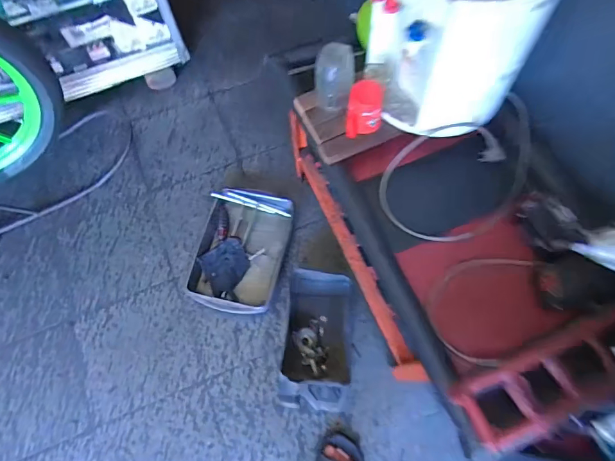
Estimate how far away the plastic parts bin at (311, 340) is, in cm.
105.1
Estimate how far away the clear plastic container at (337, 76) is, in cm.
83.4
